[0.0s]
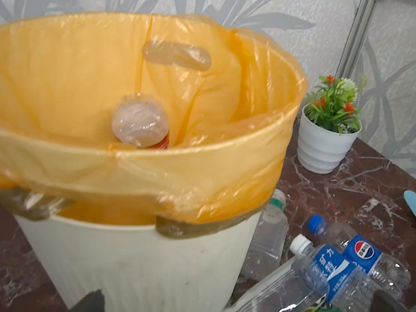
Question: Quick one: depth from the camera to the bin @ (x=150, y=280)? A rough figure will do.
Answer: roughly 8 inches

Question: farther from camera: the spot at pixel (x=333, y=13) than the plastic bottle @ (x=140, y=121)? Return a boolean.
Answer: true

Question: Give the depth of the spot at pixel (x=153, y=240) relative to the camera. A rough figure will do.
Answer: roughly 7 inches

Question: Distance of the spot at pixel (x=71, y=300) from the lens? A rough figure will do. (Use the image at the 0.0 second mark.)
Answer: roughly 10 inches

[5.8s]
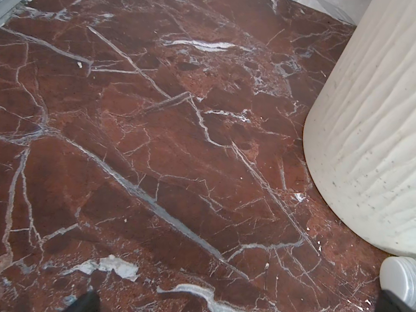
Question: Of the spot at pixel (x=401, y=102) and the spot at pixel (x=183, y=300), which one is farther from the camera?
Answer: the spot at pixel (x=183, y=300)

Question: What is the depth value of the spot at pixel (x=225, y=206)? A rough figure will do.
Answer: roughly 11 inches

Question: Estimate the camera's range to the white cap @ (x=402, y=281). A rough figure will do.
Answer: roughly 9 inches

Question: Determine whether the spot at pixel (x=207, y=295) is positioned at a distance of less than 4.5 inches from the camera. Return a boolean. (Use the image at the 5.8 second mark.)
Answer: false

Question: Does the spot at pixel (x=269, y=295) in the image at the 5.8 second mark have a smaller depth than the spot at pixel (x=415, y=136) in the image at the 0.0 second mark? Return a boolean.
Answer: true

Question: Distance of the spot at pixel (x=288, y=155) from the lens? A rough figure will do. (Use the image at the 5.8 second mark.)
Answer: roughly 12 inches

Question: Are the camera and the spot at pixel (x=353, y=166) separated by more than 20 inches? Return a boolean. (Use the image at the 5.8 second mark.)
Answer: false

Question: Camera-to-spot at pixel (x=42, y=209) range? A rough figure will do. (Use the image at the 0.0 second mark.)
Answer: roughly 7 inches

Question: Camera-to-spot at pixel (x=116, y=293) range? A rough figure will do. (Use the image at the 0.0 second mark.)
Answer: roughly 9 inches

